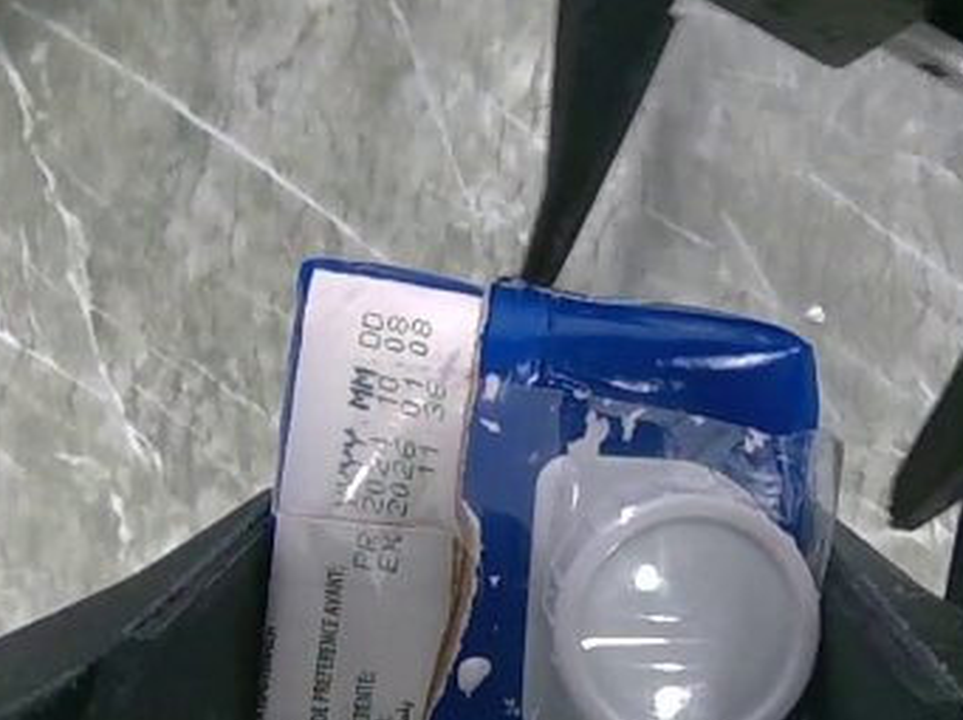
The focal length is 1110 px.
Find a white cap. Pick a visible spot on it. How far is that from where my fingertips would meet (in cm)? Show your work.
Where the fingertips would meet: at (548, 520), depth ≈ 14.9 cm
White cap: at (687, 622), depth ≈ 11.0 cm
Forward = object depth - fingertip depth = 11.0 - 14.9 = -3.9 cm
Right of the fingertips ≈ 1.5 cm
Down from the fingertips ≈ 0.6 cm
Distance = √(forward² + right² + down²) = √((-3.9)² + 1.5² + 0.6²) = 4.2 cm
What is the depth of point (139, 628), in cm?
9.5
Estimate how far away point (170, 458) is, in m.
0.403
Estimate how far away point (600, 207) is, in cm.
43.3
